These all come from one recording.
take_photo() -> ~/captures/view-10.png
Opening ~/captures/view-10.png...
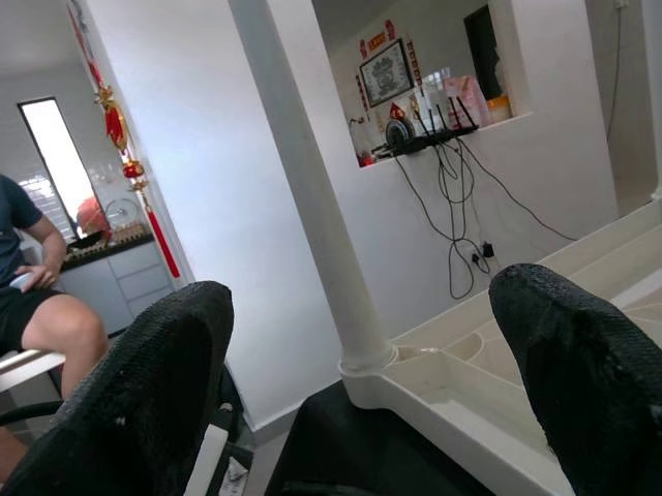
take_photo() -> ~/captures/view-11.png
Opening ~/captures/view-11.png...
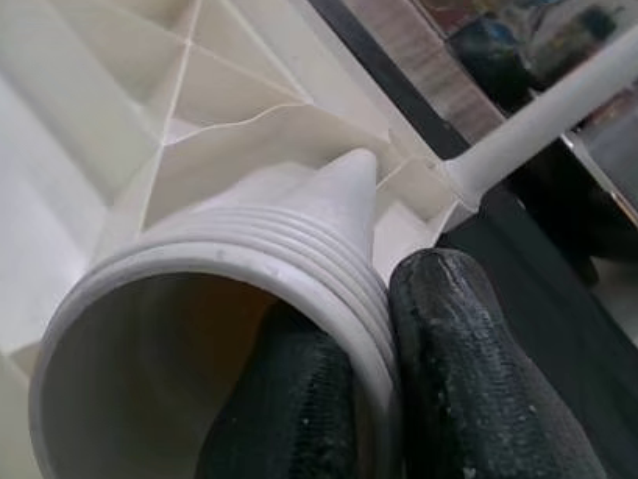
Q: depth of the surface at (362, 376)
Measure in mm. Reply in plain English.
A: The camera is 70 mm from the surface at (362, 376).
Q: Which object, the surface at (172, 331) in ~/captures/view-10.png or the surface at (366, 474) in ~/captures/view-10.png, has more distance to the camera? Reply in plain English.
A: Looks like the surface at (366, 474) in ~/captures/view-10.png.
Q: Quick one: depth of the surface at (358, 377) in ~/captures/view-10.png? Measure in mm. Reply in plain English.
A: 361 mm from the camera.
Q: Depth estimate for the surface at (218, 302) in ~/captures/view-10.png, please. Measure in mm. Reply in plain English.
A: 92 mm.
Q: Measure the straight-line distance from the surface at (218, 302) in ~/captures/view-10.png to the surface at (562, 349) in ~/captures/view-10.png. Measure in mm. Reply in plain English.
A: It's about 69 mm.
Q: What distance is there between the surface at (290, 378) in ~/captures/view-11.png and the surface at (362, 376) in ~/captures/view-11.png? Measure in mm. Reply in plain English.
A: Around 10 mm.
